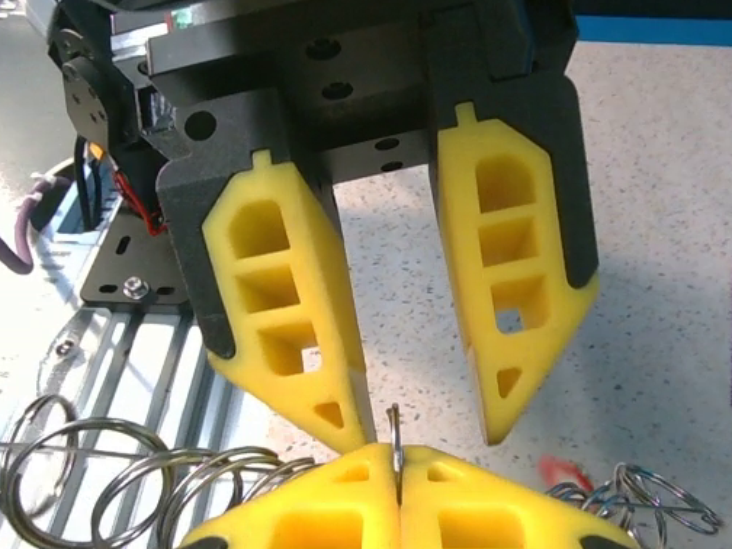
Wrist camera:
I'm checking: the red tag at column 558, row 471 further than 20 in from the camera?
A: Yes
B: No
B
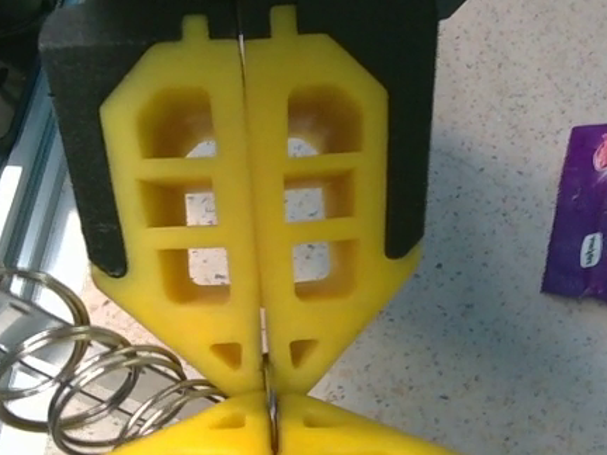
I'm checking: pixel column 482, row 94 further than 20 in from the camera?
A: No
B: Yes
A
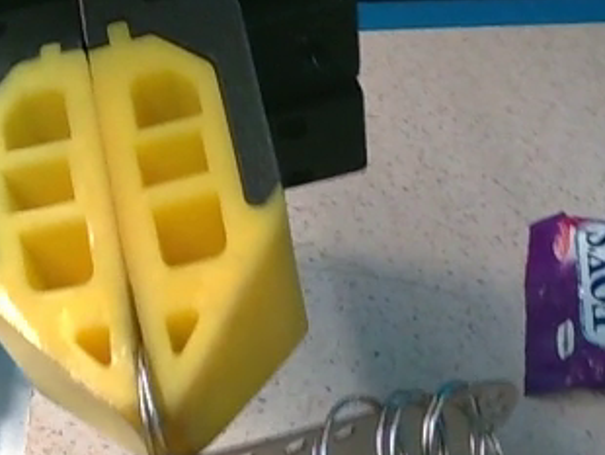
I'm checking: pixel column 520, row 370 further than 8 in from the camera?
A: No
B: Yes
B
